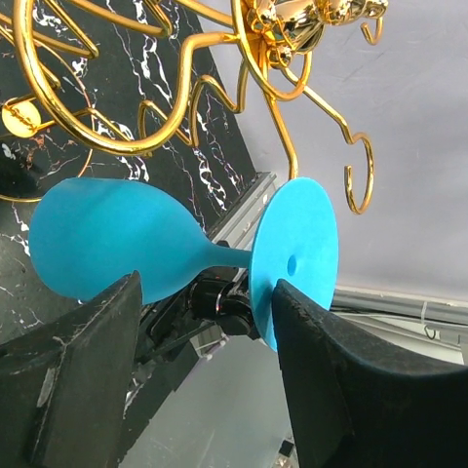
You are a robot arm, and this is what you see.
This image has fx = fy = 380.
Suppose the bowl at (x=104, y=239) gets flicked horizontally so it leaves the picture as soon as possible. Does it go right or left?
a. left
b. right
a
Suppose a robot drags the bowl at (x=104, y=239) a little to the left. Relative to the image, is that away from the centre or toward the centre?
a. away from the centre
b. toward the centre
a
